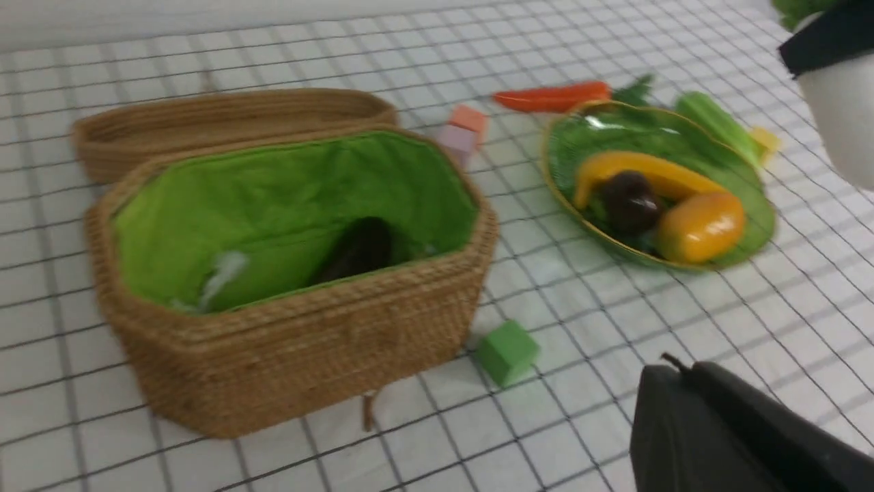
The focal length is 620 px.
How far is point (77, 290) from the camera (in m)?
0.500
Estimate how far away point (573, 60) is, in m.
0.879
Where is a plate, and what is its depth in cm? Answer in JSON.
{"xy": [608, 125], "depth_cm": 73.6}
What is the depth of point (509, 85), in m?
0.810
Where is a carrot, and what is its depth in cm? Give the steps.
Location: (550, 100)
Edge pixels: (503, 105), (611, 92)
Span in the image = √((611 − 503)² + (105 − 92)²) = 109 px
True span ≈ 13.7 cm
Distance from the camera = focal length × true span / span in the image = 620 × 13.7 / 109 = 77.9 cm
